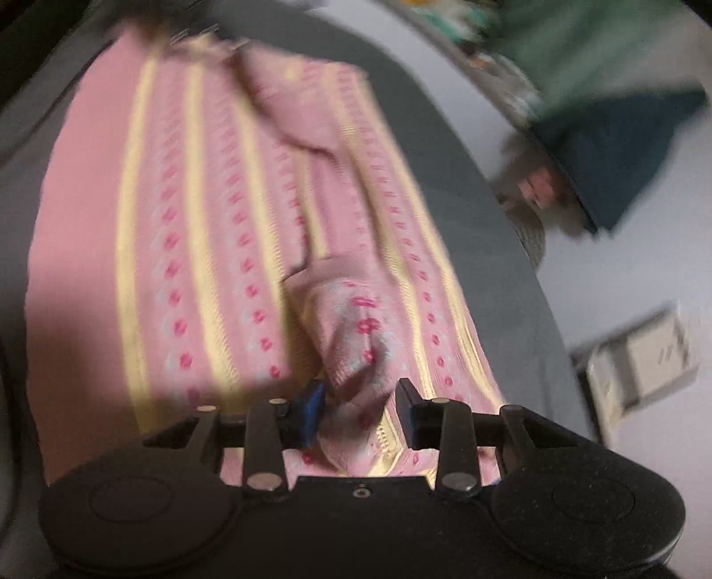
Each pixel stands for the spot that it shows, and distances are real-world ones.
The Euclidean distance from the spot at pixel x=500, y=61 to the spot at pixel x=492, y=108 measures 28 cm.
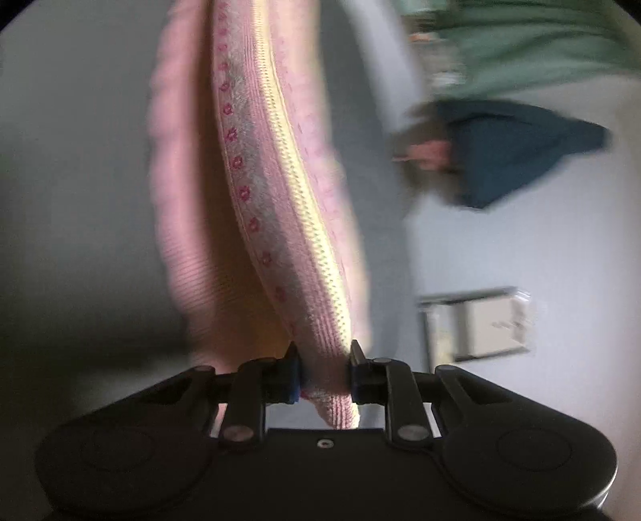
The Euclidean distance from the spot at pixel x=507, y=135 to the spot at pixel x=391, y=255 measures 109 cm.
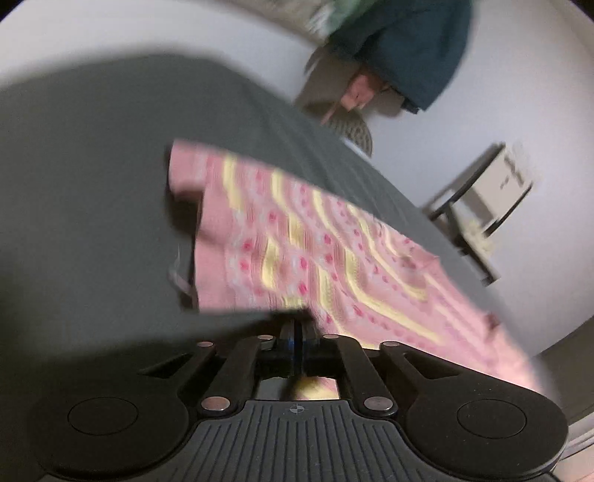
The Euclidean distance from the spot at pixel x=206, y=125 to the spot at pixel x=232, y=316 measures 20 cm.
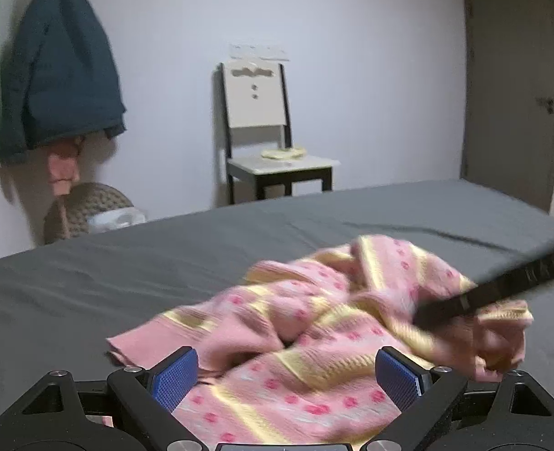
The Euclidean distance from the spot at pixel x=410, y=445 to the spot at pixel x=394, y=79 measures 251 cm.
